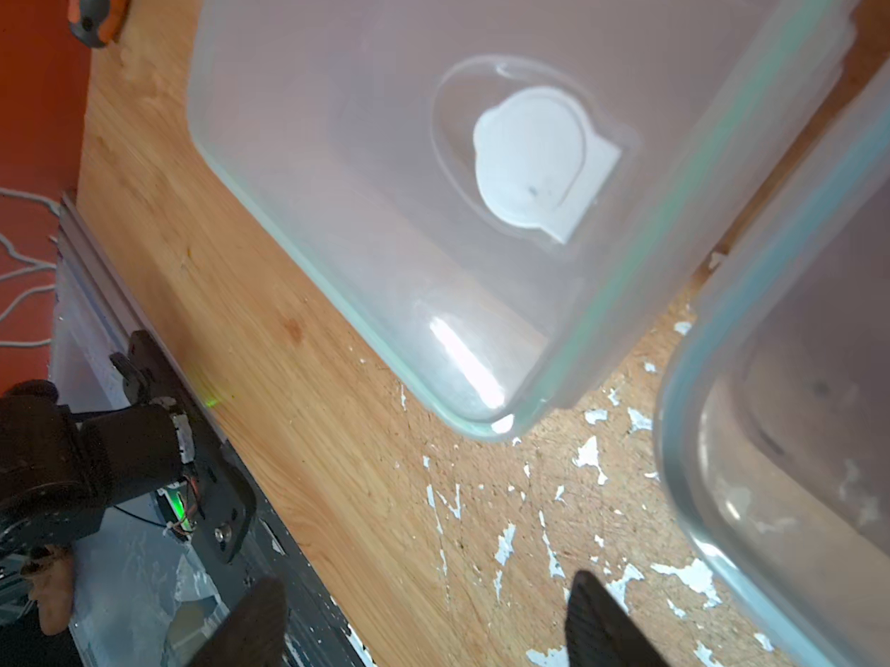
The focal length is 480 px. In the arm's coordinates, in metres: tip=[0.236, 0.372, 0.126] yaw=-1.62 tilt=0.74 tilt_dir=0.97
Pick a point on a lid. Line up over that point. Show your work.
Lid: at (886, 429)
Going straight down, the gripper lands at: (608, 447)
Offset right in the image ≈ 0.075 m
Offset up in the image ≈ 0.021 m
Image right, in the arm's axes = (cos(yaw), sin(yaw)) = (cos(-1.62), sin(-1.62)) = (-0.049, -0.999)
Image up, in the arm's axes = (-sin(yaw), cos(yaw)) = (0.999, -0.049)
Move = offset right * image right + offset up * image up = 0.075 * (-0.049, -0.999) + 0.021 * (0.999, -0.049) = (0.017, -0.076) m
Goal = tip + move = (0.236, 0.372) + (0.017, -0.076) = (0.253, 0.296) m
Length of the move = sqrt(0.017^2 + (-0.076)^2) = 0.078 m
Lined up before moving (within 0.02 m)? 0.078 >= 0.02, so no
